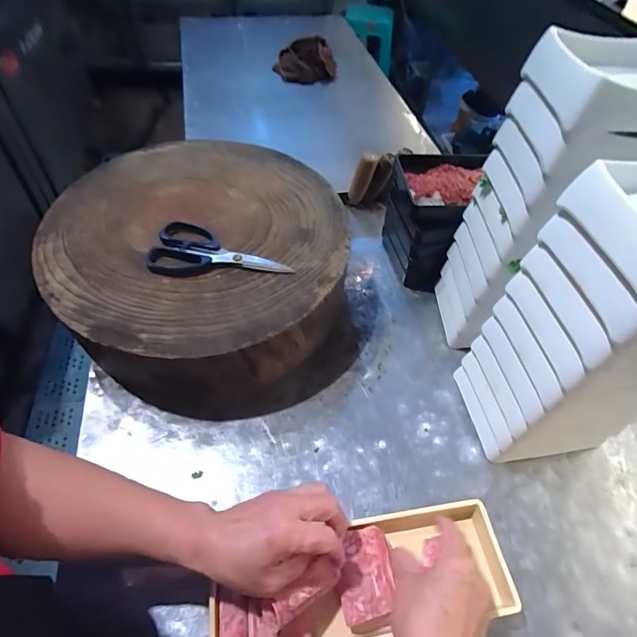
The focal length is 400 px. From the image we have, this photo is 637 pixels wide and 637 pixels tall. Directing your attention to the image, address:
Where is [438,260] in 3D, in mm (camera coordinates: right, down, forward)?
(184, -89, 609)

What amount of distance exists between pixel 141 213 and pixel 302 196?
0.750ft

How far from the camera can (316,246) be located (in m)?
0.536

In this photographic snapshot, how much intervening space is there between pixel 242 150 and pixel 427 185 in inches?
12.03

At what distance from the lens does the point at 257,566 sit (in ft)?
1.033

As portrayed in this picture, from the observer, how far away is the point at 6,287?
1.140 m

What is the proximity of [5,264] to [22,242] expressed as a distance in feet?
0.268

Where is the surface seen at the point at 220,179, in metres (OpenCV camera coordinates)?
(-0.149, -0.211, 0.606)

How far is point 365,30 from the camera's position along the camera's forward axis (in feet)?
7.137

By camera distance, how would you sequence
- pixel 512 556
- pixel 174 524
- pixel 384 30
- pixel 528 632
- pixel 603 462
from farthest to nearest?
pixel 384 30
pixel 603 462
pixel 512 556
pixel 528 632
pixel 174 524

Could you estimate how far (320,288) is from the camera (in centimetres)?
49.7

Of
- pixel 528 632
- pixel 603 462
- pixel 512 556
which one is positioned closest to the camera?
pixel 528 632

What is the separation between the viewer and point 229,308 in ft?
1.555

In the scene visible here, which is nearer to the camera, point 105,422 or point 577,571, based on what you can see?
point 577,571

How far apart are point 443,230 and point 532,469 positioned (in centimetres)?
32.9

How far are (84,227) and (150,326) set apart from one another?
7.39 inches

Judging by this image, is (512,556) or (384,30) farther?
(384,30)

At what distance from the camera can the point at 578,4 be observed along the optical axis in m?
1.185

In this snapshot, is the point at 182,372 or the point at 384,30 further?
the point at 384,30

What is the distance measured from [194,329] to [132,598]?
0.888 ft

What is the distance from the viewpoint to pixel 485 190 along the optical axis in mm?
474

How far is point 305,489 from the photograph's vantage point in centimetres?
36.6

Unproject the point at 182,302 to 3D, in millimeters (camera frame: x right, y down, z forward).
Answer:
(-163, -20, 477)
